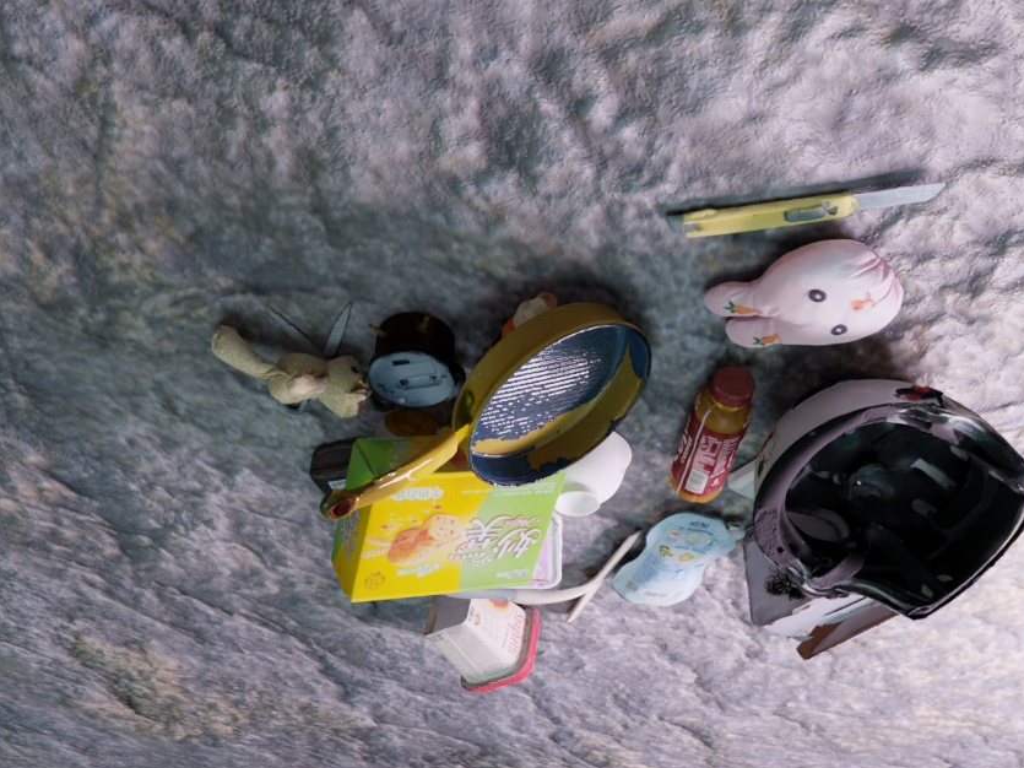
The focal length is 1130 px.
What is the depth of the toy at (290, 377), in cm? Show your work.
Edges: (212, 353), (369, 391)
Real size ≈ 15.3 cm
Size in pixels = √((369 - 212)² + (391 - 353)²) = 162 px
Depth = focal length × real size / size in pixels = 1130 × 15.3 / 162 = 106.7 cm
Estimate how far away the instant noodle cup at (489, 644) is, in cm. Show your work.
Edges: (425, 636), (538, 636)
Real size ≈ 14.8 cm
Size in pixels = 538 - 425 = 113 px
Depth = focal length × real size / size in pixels = 1130 × 14.8 / 113 = 148.0 cm
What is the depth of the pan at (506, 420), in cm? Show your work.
Edges: (337, 519), (567, 303)
Real size ≈ 27.3 cm
Size in pixels = √((567 - 337)² + (519 - 303)²) = 316 px
Depth = focal length × real size / size in pixels = 1130 × 27.3 / 316 = 97.6 cm
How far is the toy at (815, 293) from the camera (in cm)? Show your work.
Edges: (726, 334), (892, 268)
Real size ≈ 15.4 cm
Size in pixels = √((892 - 726)² + (334 - 268)²) = 179 px
Depth = focal length × real size / size in pixels = 1130 × 15.4 / 179 = 97.2 cm
